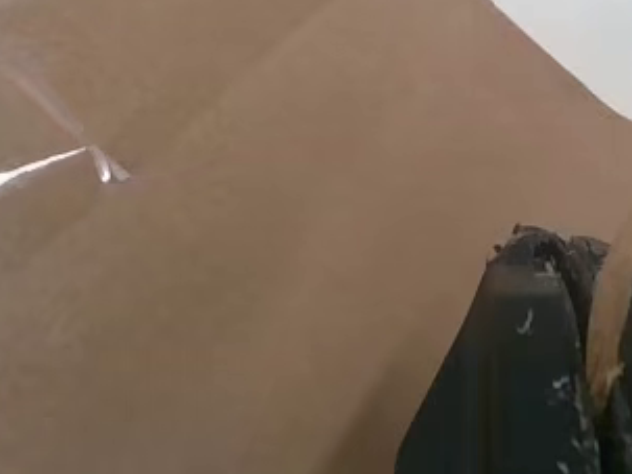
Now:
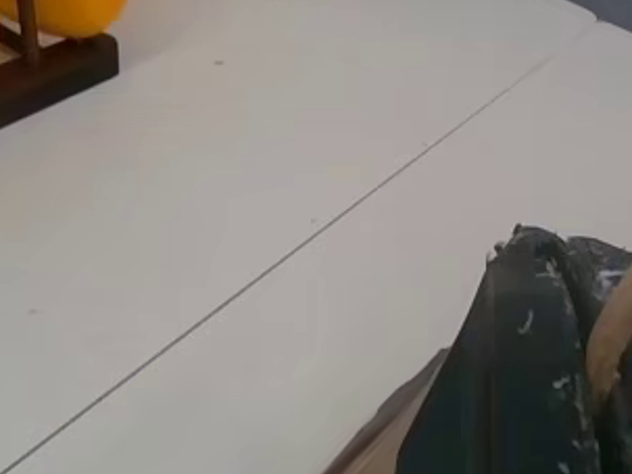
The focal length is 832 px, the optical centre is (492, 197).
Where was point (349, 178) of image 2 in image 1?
out of view
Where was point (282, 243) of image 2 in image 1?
out of view
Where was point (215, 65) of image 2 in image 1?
out of view
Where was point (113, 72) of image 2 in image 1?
out of view
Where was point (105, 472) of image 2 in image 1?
out of view
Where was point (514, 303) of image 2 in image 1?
on the gripper
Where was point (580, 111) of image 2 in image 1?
out of view
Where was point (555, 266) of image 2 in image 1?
on the gripper
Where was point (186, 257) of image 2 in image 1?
out of view
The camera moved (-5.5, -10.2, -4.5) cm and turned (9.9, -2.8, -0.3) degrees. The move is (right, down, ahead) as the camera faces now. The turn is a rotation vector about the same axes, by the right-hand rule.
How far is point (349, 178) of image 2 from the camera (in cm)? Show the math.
Match in image 1: out of view, so can't triangulate
Estimated depth ≈ 43.5 cm
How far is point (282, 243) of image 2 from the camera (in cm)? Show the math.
Match in image 1: out of view, so can't triangulate
Estimated depth ≈ 38.6 cm
